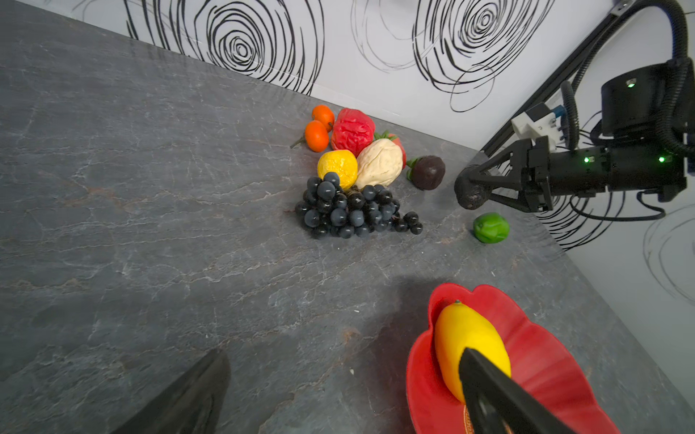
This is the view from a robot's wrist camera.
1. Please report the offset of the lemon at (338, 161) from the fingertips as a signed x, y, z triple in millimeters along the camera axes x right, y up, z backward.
(-9, 120, -221)
